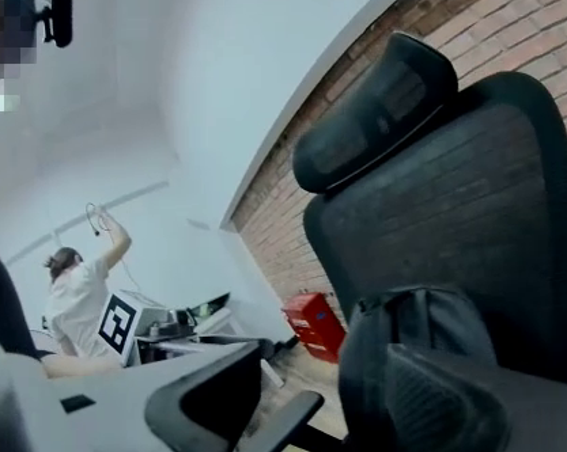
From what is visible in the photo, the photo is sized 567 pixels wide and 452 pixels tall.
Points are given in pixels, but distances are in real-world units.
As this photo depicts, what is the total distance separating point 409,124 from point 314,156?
200 millimetres

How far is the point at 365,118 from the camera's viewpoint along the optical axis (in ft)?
1.019

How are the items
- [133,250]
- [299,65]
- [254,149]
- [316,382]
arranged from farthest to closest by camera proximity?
[133,250] → [316,382] → [254,149] → [299,65]

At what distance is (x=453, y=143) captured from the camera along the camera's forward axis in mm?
209

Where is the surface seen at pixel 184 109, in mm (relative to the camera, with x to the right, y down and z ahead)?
(-856, -970, 1575)

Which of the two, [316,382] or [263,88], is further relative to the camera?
[316,382]

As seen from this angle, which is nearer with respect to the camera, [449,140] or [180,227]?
[449,140]

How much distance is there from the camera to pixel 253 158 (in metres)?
1.106

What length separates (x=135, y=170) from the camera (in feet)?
6.319

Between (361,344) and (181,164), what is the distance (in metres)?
2.396

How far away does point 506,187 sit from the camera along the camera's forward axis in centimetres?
16.0

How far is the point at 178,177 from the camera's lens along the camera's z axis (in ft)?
6.864

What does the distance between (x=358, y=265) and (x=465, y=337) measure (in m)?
0.276

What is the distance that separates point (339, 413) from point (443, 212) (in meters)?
1.207

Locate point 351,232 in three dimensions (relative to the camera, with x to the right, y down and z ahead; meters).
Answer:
(0.138, 0.014, 0.402)

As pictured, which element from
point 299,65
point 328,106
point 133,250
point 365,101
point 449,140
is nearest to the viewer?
point 449,140

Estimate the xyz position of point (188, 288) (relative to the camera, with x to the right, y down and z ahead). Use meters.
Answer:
(-0.870, 0.550, 1.781)

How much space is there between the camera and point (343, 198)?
1.336 ft

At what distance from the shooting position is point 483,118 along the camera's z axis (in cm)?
16.6

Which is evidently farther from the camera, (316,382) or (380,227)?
(316,382)

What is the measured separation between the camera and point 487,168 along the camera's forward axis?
17.7 cm

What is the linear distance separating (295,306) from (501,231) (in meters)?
1.358

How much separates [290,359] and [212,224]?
149.6 cm
